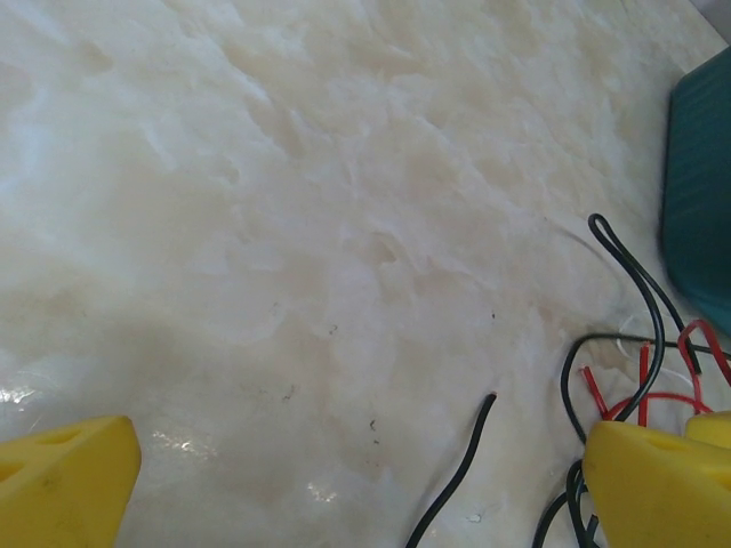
Prompt: For pixel <158, 425> and pixel <260, 35>, whose distance to the camera is larger?
Response: pixel <260, 35>

Prompt: Which has more distance from the camera: pixel <547, 402> or pixel <43, 175>?
Response: pixel <547, 402>

Prompt: From where the camera stands, is pixel <361, 244> or pixel <492, 300> closer?
Response: pixel <361, 244>

